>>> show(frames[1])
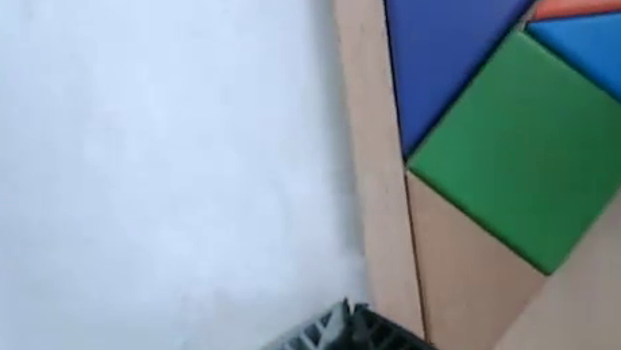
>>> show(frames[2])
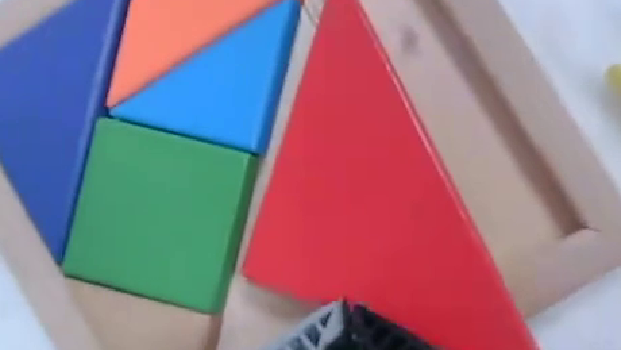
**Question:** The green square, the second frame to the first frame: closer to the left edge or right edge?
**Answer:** right edge

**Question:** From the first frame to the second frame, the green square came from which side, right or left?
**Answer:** right

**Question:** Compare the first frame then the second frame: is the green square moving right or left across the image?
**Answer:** left

